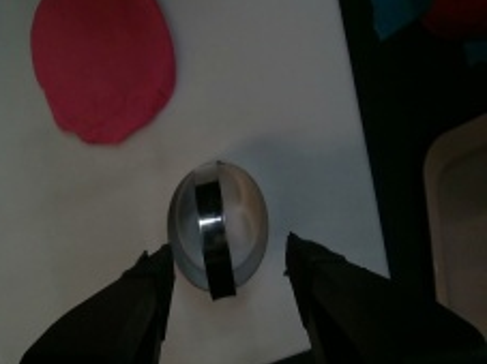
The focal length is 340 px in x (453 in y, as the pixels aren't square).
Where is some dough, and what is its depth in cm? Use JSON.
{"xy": [101, 52], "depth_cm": 20.1}
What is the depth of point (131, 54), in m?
0.201
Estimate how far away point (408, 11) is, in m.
0.199
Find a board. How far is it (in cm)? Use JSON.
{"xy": [262, 73], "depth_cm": 20.4}
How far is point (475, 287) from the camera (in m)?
0.222
